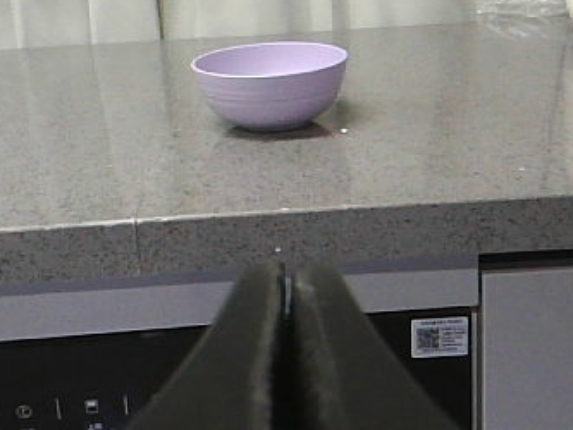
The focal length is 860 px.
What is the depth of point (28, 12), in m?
1.158
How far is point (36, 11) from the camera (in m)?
1.158
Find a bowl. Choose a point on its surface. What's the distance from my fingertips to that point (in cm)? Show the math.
Where the fingertips would meet: at (291, 328), depth ~ 12.0 cm
Bowl: at (269, 88), depth ~ 66.9 cm
Forward = object depth - fingertip depth = 66.9 - 12.0 = 54.9 cm
Right of the fingertips ~ -1.7 cm
Down from the fingertips ~ -4.9 cm
Distance = sqrt(forward**2 + right**2 + down**2) = sqrt(54.9**2 + (-1.7)**2 + (-4.9)**2) = 55.1 cm
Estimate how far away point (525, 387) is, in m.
0.607
